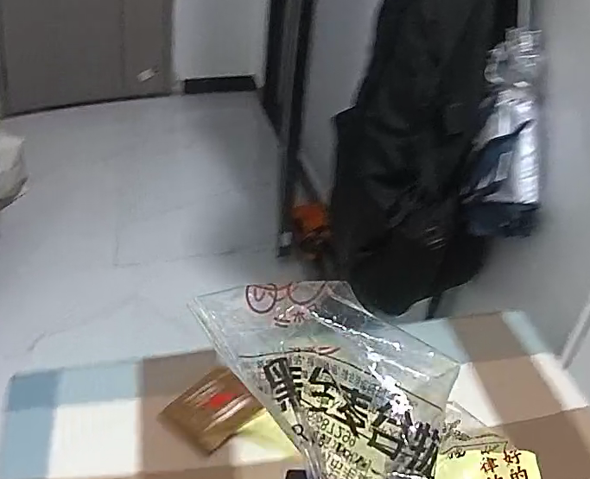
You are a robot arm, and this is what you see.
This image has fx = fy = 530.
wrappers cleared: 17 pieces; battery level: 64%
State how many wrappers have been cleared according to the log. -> 17 pieces
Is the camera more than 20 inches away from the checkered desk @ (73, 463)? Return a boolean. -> false
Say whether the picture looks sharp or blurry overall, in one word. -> Blurry
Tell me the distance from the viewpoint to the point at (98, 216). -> 55.1 inches
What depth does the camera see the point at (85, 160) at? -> 67.8 inches
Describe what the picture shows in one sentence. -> A clear plastic bag with printed Chinese characters is held above a checkered surface, with a tiled floor and dark hanging items behind it.
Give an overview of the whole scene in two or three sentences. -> A transparent printed bag is in the foreground over a surface patterned with brown, white and blue blocks, along with a brown packet and some yellow pieces. Behind it is a pale tiled floor with a grey door at the upper left. Dark fabric and a shiny plastic-wrapped item hang on the right side near the wall.
